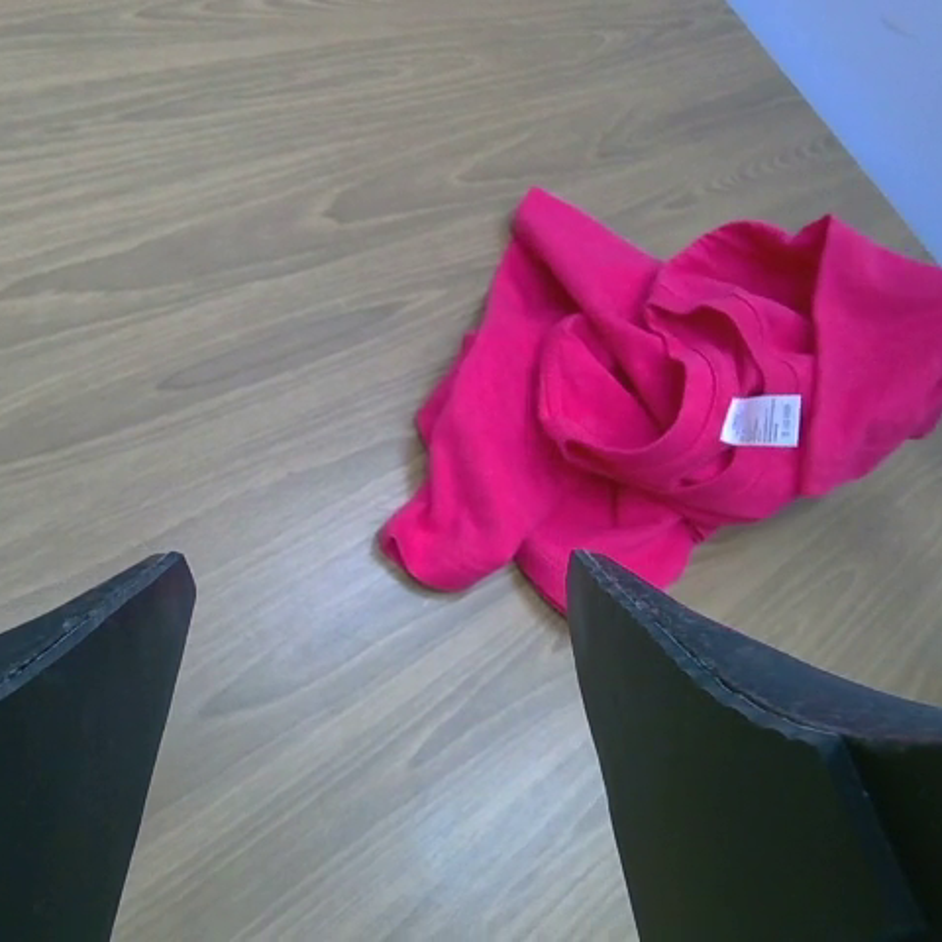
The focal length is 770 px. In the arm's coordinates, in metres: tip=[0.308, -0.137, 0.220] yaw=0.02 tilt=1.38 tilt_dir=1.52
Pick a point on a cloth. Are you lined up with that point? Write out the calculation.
Cloth: at (570, 426)
Going straight down, the gripper lands at: (233, 735)
Error right in the picture ≈ 0.159 m
Error up in the picture ≈ 0.162 m
Picture right, in the arm's axes = (cos(yaw), sin(yaw)) = (cos(0.02), sin(0.02)) = (1.000, 0.020)
Picture up, in the arm's axes = (-sin(yaw), cos(yaw)) = (-0.020, 1.000)
Move = error right × picture right + error up × picture up = 0.159 × (1.000, 0.020) + 0.162 × (-0.020, 1.000) = (0.156, 0.165) m
Target = tip + move = (0.308, -0.137) + (0.156, 0.165) = (0.464, 0.028) m
Length of the move = √(0.156² + 0.165²) = 0.227 m
Lined up (within 0.02 m)? 0.227 ≥ 0.02, so no
